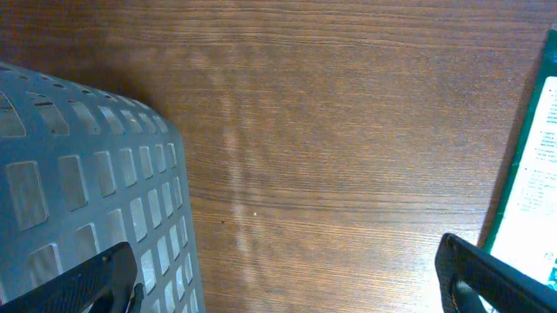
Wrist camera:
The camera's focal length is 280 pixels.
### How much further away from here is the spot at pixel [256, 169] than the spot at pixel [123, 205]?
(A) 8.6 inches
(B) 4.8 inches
(B) 4.8 inches

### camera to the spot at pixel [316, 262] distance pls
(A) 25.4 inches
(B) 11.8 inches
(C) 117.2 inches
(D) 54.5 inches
(B) 11.8 inches

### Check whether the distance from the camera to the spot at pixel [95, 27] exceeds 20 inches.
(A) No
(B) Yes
(A) No

